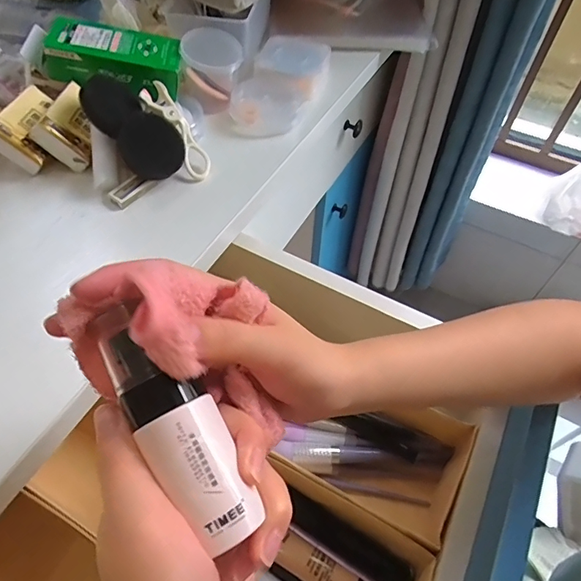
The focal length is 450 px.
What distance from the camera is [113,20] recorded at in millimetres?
474

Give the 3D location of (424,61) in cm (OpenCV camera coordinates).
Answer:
(20.2, -34.4, 67.3)

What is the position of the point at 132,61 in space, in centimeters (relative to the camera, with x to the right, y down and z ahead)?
(-15.5, -22.4, 43.8)

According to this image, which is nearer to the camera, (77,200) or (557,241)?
(77,200)

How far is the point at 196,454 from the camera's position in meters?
0.167

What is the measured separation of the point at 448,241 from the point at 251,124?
705mm

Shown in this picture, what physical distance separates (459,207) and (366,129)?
31.0 cm

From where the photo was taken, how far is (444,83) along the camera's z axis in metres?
0.718

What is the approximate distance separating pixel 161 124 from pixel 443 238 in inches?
30.15

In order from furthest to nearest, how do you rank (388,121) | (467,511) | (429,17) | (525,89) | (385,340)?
(525,89)
(388,121)
(429,17)
(467,511)
(385,340)

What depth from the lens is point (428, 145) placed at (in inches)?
31.92

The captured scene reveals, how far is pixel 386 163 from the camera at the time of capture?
0.856 meters

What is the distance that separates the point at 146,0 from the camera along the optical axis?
54.2 cm

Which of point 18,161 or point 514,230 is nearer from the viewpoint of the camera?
point 18,161

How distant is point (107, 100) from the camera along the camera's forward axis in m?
0.401

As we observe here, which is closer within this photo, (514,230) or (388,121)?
(388,121)

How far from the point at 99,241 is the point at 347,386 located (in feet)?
0.959

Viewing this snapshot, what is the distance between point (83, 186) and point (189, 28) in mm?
211

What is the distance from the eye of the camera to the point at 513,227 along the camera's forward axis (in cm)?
102.5

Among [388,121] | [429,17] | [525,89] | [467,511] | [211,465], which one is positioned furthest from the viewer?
[525,89]

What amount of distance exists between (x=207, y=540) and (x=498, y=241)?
42.21 inches

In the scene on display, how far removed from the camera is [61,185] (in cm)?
42.7

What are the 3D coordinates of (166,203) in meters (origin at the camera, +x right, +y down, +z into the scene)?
(-0.119, -0.084, 0.429)
